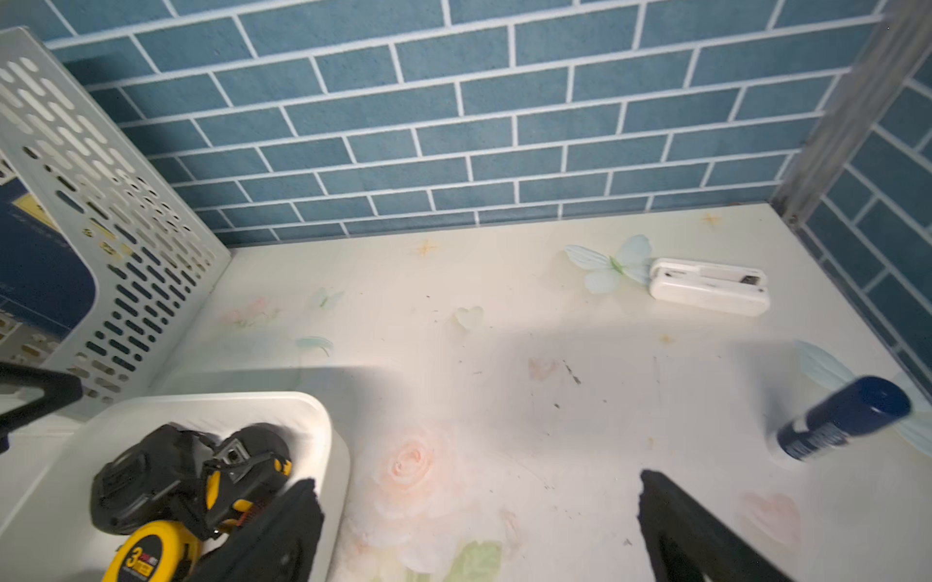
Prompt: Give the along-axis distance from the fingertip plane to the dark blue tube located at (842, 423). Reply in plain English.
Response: The axial distance from the jaws to the dark blue tube located at (842, 423) is 94 mm.

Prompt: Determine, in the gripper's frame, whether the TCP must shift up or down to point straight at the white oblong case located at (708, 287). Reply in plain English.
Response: In the tool frame, pointing straight at the white oblong case located at (708, 287) requires the gripper to move down.

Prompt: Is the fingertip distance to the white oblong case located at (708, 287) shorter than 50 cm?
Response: yes

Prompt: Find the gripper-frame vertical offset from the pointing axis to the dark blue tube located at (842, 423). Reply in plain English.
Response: The TCP, moving up or down in the gripper's frame to center on the dark blue tube located at (842, 423), needs to go 71 mm down.

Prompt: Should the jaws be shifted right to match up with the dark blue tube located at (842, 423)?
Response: yes

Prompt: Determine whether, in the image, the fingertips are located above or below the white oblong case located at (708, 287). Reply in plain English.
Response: The fingertips appear below the white oblong case located at (708, 287) in the image.

